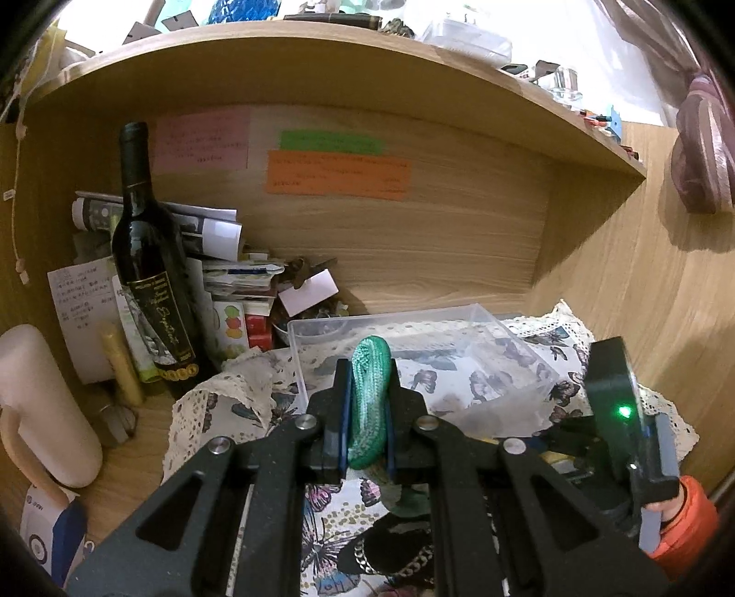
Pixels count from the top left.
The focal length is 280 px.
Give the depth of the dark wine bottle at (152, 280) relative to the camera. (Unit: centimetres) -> 18.2 cm.
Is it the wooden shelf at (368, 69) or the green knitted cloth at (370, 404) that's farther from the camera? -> The wooden shelf.
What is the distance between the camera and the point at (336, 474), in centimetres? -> 6.3 cm.
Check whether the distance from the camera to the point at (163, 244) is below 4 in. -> No.
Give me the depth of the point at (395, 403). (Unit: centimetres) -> 8.9 cm.
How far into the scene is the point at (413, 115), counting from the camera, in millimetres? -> 334 mm.
